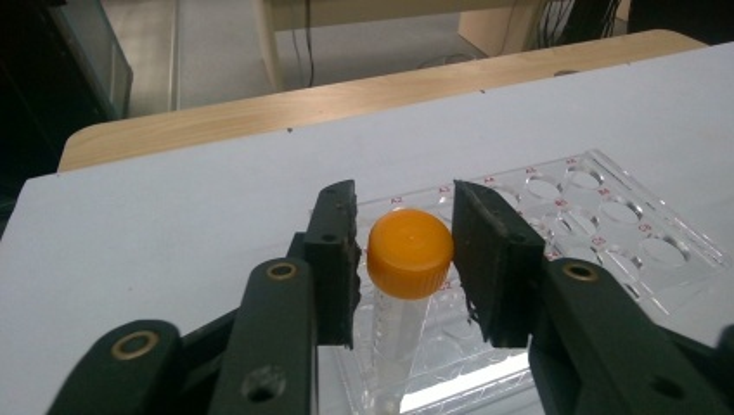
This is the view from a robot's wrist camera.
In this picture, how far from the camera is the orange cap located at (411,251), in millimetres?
78 millimetres
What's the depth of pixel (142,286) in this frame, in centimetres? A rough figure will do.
22 centimetres
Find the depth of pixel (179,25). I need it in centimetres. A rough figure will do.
240 centimetres
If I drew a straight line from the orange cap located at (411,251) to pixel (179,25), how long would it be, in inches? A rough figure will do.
113 inches
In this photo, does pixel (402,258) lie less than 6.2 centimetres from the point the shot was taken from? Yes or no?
No
